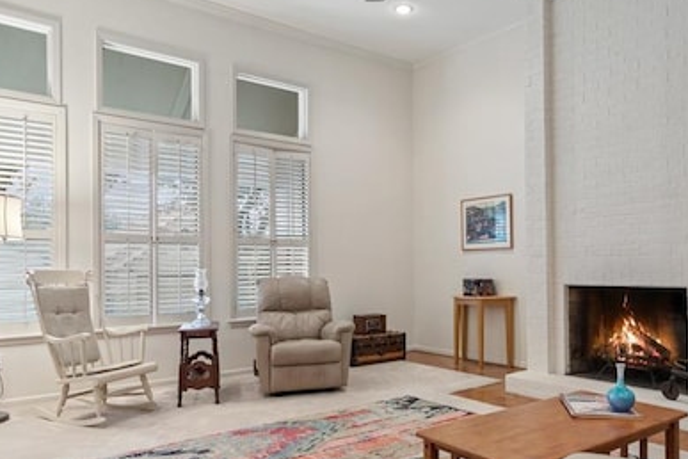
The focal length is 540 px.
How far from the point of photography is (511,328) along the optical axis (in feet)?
18.1

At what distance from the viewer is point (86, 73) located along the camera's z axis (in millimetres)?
5111

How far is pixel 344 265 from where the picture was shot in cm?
643

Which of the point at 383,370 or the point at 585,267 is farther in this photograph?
the point at 383,370

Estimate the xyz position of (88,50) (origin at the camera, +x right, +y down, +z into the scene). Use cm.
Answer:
(-219, -153, 514)

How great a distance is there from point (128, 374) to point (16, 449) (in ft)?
2.79

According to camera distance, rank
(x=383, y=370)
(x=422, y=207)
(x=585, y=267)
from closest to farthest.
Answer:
1. (x=585, y=267)
2. (x=383, y=370)
3. (x=422, y=207)

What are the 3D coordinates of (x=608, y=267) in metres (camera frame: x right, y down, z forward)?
(2.15, 0.31, 4.12)

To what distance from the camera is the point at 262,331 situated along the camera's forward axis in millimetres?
4641

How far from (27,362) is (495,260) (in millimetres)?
4477

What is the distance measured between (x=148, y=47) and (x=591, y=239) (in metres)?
4.37

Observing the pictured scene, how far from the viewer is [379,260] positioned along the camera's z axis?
6699 millimetres

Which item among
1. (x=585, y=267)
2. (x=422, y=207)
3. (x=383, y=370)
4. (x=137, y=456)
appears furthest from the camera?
(x=422, y=207)

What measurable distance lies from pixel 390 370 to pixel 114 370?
2598mm

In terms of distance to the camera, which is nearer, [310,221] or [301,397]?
[301,397]

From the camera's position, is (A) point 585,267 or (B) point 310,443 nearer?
(B) point 310,443

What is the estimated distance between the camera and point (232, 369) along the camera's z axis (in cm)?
556

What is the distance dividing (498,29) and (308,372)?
417 cm

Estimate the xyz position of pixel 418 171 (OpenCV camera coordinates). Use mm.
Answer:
(994, -738, 7006)

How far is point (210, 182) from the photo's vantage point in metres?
5.62

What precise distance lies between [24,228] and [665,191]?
201 inches

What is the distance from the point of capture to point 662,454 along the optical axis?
9.32 ft

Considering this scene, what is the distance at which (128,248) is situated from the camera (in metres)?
5.19
